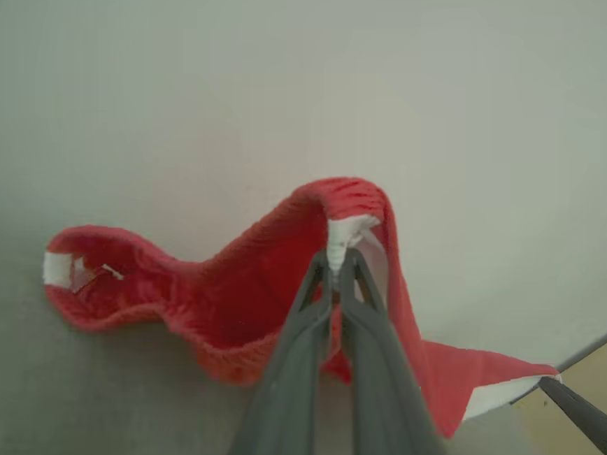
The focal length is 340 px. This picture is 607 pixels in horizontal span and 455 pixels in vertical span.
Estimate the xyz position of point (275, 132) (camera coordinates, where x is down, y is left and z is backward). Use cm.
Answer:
(-8.6, 2.4, -31.6)

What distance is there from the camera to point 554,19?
0.325 metres

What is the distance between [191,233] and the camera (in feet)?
1.145

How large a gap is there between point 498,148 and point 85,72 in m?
0.419

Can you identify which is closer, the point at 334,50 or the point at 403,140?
the point at 334,50

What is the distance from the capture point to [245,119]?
0.303m

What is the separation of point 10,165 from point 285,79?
225 millimetres

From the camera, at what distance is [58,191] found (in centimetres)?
29.3

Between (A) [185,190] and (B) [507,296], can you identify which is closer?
(A) [185,190]

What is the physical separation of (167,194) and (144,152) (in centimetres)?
4.2

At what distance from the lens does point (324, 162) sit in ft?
1.135

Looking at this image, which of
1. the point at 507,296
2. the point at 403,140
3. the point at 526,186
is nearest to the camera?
the point at 403,140

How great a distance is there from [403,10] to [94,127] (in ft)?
0.880

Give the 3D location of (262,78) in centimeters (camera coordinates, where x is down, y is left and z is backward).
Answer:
(-12.2, 3.3, -28.8)

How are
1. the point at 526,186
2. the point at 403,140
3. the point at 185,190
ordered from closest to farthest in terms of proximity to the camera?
1. the point at 185,190
2. the point at 403,140
3. the point at 526,186

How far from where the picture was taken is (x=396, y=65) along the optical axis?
31.1 cm

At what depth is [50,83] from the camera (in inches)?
9.92

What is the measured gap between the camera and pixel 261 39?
0.272m

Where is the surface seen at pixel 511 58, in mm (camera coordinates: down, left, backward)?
(-175, -214, -336)

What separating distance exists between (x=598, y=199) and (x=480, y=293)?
0.244 metres

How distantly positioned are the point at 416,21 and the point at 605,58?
265 mm

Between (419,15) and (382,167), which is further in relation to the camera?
(382,167)

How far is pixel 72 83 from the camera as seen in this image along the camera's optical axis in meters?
0.255
